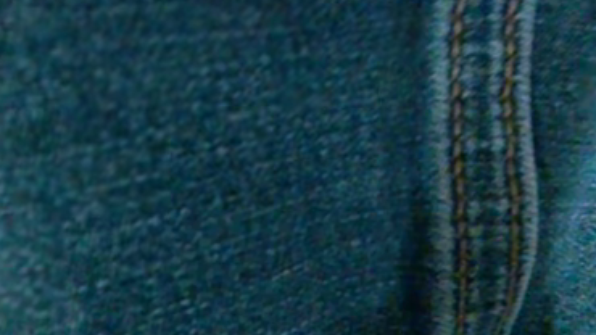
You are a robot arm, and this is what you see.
The z-distance from the camera to the spot at (408, 330) is 3.4 in.
The z-distance from the camera to the spot at (456, 5) is 3.0 in.
The z-distance from the camera to the spot at (482, 111) is 3.2 in.
The z-distance from the camera to the spot at (434, 224) is 3.3 in.
The z-distance from the camera to the spot at (498, 60) is 3.1 in.
The z-distance from the camera to the spot at (553, 330) is 3.6 in.
